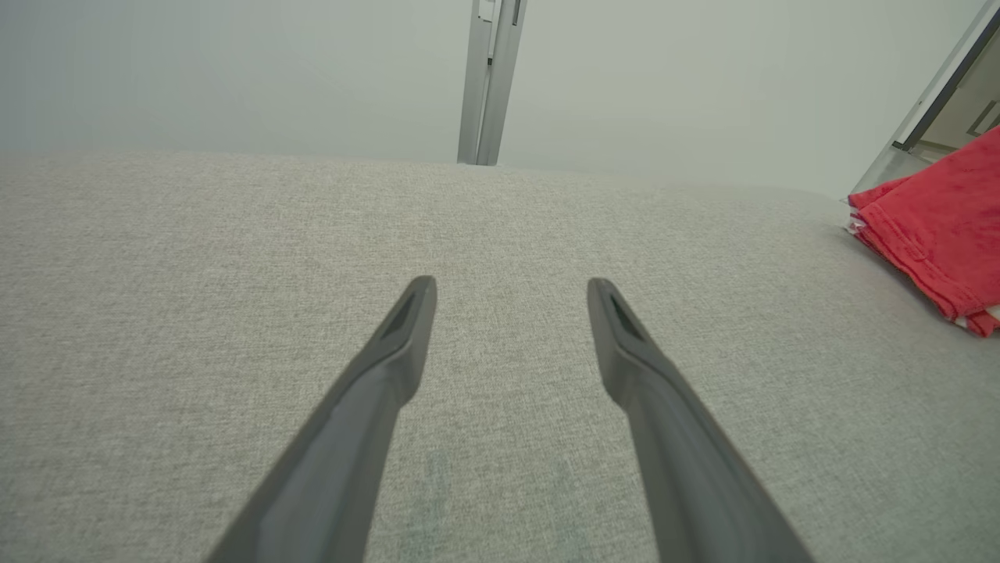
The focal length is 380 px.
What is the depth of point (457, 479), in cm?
14.3
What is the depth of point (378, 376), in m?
0.07
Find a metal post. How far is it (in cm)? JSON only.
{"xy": [491, 77], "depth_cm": 61.8}
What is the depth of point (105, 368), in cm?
15.0
